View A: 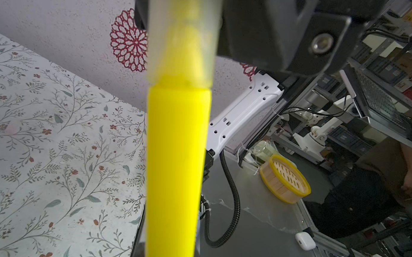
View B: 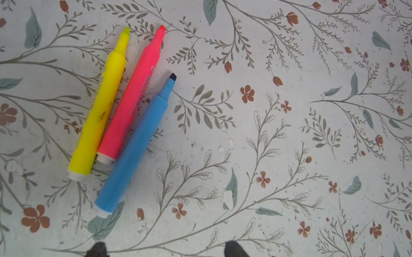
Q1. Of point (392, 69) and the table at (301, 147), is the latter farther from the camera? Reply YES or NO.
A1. NO

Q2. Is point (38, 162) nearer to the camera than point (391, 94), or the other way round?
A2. point (38, 162)

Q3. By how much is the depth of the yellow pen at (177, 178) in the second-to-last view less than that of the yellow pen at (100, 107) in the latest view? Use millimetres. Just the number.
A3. 87

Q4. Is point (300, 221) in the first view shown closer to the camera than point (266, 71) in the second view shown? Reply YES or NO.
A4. NO

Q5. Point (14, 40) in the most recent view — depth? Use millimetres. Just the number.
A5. 135

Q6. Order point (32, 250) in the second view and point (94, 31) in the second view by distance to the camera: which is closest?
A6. point (32, 250) in the second view

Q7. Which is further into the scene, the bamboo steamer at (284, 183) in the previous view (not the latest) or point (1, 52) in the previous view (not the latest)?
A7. bamboo steamer at (284, 183) in the previous view (not the latest)

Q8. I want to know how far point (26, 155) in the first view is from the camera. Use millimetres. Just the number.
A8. 324

